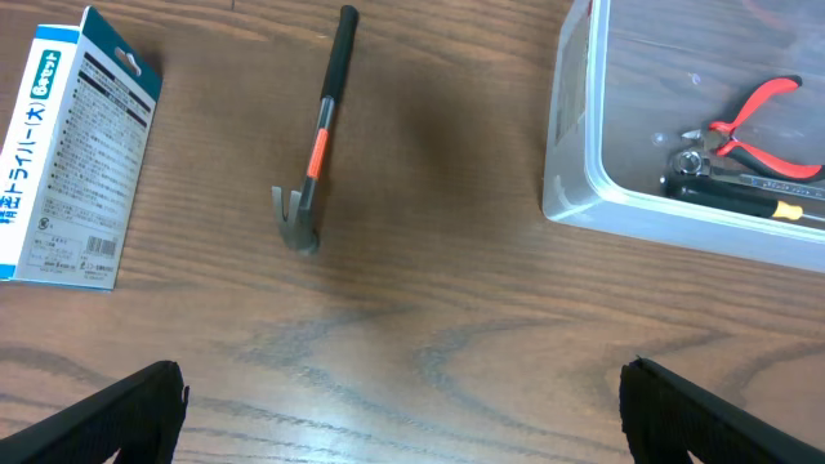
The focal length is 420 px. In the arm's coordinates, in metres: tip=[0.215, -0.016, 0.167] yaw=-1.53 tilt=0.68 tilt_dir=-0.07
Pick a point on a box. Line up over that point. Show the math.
Box: at (90, 88)
Spot straight below the gripper: (388, 345)
Gap right in the image: about -0.168 m
Gap up in the image: about 0.137 m
Image right, in the arm's axes = (cos(yaw), sin(yaw)) = (cos(-1.53), sin(-1.53)) = (0.041, -0.999)
Image up, in the arm's axes = (-sin(yaw), cos(yaw)) = (0.999, 0.041)
Move = gap right * image right + gap up * image up = -0.168 * (0.041, -0.999) + 0.137 * (0.999, 0.041) = (0.130, 0.173) m
Goal = tip + move = (0.215, -0.016) + (0.130, 0.173) = (0.345, 0.157) m
Length of the move = sqrt(0.130^2 + 0.173^2) = 0.216 m
Lined up already (within 0.02 m)? 0.216 >= 0.02, so no
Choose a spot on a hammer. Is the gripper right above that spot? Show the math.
Hammer: at (297, 221)
Spot straight below the gripper: (388, 345)
Gap right in the image: about -0.059 m
Gap up in the image: about 0.075 m
Image right, in the arm's axes = (cos(yaw), sin(yaw)) = (cos(-1.53), sin(-1.53)) = (0.041, -0.999)
Image up, in the arm's axes = (-sin(yaw), cos(yaw)) = (0.999, 0.041)
Move = gap right * image right + gap up * image up = -0.059 * (0.041, -0.999) + 0.075 * (0.999, 0.041) = (0.073, 0.062) m
Goal = tip + move = (0.215, -0.016) + (0.073, 0.062) = (0.288, 0.046) m
Length of the move = sqrt(0.073^2 + 0.062^2) = 0.096 m
Lined up (within 0.02 m)? 0.096 >= 0.02, so no
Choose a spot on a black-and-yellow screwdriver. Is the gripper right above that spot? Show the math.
Black-and-yellow screwdriver: at (700, 191)
Spot straight below the gripper: (388, 345)
Gap right in the image: about 0.226 m
Gap up in the image: about 0.111 m
Image right, in the arm's axes = (cos(yaw), sin(yaw)) = (cos(-1.53), sin(-1.53)) = (0.041, -0.999)
Image up, in the arm's axes = (-sin(yaw), cos(yaw)) = (0.999, 0.041)
Move = gap right * image right + gap up * image up = 0.226 * (0.041, -0.999) + 0.111 * (0.999, 0.041) = (0.120, -0.221) m
Goal = tip + move = (0.215, -0.016) + (0.120, -0.221) = (0.335, -0.237) m
Length of the move = sqrt(0.120^2 + (-0.221)^2) = 0.251 m
Lined up (within 0.02 m)? 0.251 >= 0.02, so no
